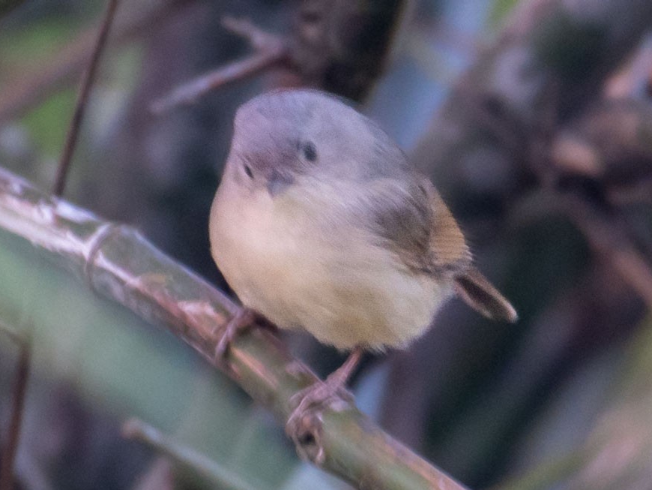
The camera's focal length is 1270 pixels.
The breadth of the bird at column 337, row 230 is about 5.2 cm.
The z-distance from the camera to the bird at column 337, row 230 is 27.1 cm.
